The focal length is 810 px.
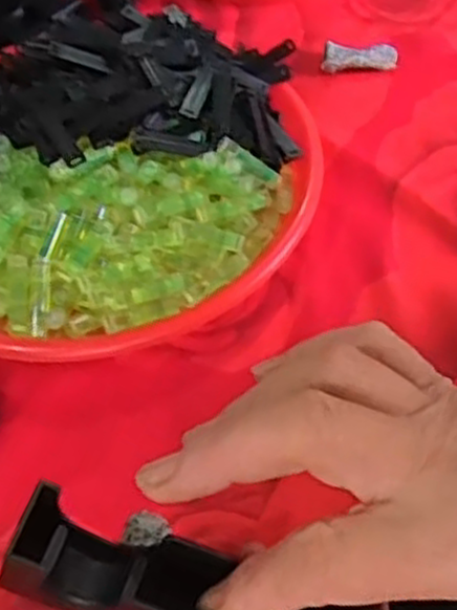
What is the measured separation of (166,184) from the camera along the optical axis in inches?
17.40

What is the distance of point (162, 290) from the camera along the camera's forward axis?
1.329 ft

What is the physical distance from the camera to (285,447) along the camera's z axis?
225mm

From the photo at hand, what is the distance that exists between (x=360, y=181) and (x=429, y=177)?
0.04 metres

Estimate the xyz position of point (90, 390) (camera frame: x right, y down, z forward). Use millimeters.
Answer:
(-68, 42, 416)

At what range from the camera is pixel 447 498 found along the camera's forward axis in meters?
0.22

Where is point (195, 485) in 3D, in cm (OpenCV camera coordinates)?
(-0.9, 5.1, 23.5)

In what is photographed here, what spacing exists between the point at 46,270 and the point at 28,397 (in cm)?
6.3

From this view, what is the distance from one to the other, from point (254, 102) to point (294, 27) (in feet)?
0.48

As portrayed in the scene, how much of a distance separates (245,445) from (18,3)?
45.4 centimetres

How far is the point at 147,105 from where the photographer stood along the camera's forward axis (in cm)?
44.7

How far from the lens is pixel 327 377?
0.24m

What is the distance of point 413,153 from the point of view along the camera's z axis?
49.2 centimetres

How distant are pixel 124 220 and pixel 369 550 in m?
0.25

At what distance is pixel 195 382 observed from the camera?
1.354ft

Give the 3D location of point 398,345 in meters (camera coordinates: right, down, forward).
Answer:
(0.057, 0.013, 0.268)

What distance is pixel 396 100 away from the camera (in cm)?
52.1
